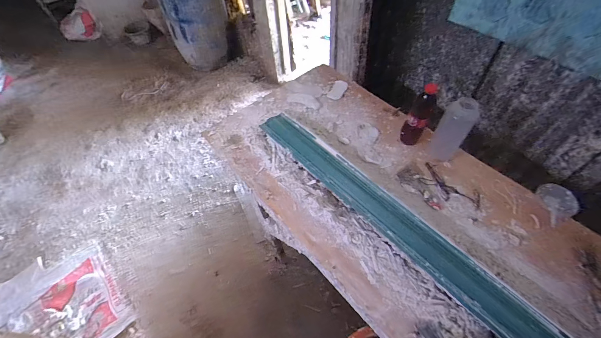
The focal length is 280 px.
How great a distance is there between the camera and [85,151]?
2.142m

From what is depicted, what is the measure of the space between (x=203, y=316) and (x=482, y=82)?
1717 millimetres

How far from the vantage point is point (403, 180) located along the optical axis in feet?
2.868

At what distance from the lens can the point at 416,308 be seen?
66.2cm

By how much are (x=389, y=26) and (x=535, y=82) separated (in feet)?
2.532

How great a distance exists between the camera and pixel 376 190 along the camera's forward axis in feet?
2.575

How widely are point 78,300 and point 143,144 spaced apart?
1.086 meters

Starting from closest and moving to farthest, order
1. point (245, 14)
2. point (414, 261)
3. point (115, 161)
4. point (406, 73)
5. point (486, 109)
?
point (414, 261) → point (486, 109) → point (406, 73) → point (115, 161) → point (245, 14)

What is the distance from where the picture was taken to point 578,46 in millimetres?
748

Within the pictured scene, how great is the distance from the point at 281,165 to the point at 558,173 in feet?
3.772

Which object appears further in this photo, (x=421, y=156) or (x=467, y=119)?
(x=421, y=156)

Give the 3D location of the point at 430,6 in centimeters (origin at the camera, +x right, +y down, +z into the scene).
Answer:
(55.1, -68.5, 118.8)

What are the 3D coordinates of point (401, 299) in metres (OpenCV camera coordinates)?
(0.244, 0.315, 0.678)

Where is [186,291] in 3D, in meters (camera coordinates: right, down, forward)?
(-0.601, 0.647, 1.485)

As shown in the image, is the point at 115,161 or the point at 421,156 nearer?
the point at 421,156

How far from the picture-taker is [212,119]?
87.07 inches

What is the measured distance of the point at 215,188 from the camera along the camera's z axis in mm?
1881

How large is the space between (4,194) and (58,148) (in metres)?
0.448

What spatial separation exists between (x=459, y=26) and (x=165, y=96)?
218.3 cm

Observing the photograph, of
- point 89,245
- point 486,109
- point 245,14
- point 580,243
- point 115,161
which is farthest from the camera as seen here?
point 245,14

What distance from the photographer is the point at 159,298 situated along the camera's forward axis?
4.791ft

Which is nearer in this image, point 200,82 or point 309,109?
point 309,109

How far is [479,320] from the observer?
2.018 ft
